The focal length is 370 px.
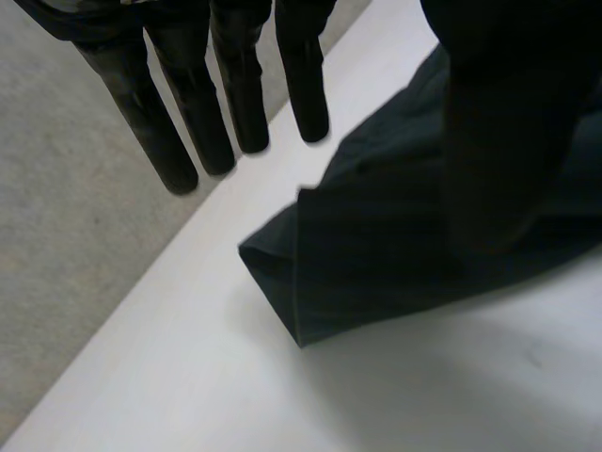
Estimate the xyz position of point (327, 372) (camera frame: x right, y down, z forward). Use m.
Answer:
(0.017, 0.095, 0.244)

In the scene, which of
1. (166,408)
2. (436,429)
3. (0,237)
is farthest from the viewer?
(0,237)

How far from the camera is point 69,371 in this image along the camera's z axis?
1.613ft

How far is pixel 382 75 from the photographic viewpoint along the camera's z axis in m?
0.50

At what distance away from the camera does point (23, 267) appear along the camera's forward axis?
46.9 cm

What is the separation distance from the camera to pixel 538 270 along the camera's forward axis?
0.20m

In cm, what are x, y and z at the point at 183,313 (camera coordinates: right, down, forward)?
(-13.0, 9.2, 40.6)

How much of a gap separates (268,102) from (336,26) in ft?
0.70

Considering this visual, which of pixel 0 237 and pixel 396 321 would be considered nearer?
pixel 396 321

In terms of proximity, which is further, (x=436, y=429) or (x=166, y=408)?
(x=166, y=408)

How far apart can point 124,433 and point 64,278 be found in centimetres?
26.1

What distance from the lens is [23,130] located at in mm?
455

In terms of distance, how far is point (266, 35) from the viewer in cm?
62.0

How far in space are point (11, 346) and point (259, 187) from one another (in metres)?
0.38

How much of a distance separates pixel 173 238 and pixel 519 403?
500 mm

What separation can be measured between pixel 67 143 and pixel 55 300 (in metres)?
0.21

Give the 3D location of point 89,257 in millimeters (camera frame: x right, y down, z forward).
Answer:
(-295, 39, 510)

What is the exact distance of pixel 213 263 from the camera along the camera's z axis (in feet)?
1.44

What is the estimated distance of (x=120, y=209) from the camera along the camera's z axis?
1.723 ft

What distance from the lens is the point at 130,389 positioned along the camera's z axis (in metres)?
0.37

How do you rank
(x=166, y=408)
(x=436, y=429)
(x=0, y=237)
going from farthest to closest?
(x=0, y=237) → (x=166, y=408) → (x=436, y=429)

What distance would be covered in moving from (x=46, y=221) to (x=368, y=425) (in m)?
0.48

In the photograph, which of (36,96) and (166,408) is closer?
(166,408)
